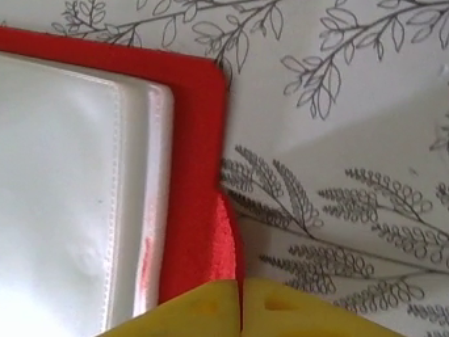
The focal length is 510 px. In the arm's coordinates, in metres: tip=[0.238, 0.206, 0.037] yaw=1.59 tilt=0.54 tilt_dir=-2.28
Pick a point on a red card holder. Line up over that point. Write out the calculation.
Red card holder: at (201, 249)
Where the gripper would land: (285, 256)
Error right in the image: about -0.020 m
Error up in the image: about -0.001 m
Image right, in the arm's axes = (cos(yaw), sin(yaw)) = (cos(1.59), sin(1.59)) = (-0.019, 1.000)
Image up, in the arm's axes = (-sin(yaw), cos(yaw)) = (-1.000, -0.019)
Move = error right * image right + error up * image up = -0.020 * (-0.019, 1.000) + (-0.001) * (-1.000, -0.019) = (0.001, -0.020) m
Goal = tip + move = (0.238, 0.206) + (0.001, -0.020) = (0.239, 0.186) m
Length of the move = sqrt(0.001^2 + (-0.020)^2) = 0.02002 m
Lined up before the move (within 0.02 m)? 0.02002 >= 0.02, so no
